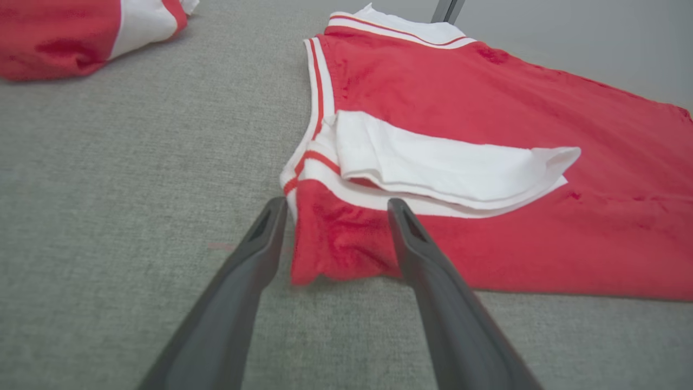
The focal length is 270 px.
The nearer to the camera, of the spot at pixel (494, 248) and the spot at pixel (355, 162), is the spot at pixel (355, 162).
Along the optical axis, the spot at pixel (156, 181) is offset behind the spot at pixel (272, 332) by 0.02 metres.
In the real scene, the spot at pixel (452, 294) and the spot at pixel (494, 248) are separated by 0.08 metres, point to point.
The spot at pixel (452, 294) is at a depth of 0.07 metres.
